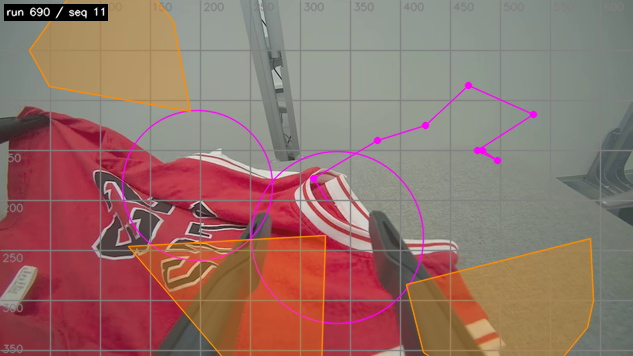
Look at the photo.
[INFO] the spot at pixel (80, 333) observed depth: 14 centimeters.
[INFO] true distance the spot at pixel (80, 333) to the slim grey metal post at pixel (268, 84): 56 centimeters.
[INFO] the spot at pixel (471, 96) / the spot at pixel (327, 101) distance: 37 centimeters.
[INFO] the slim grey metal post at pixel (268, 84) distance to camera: 60 centimeters.
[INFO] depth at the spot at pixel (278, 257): 19 centimeters.
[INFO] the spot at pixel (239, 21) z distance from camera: 53 centimeters.
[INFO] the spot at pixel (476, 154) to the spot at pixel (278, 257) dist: 32 centimeters.
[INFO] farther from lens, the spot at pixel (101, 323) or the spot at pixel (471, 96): The spot at pixel (471, 96).
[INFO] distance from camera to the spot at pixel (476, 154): 35 centimeters.
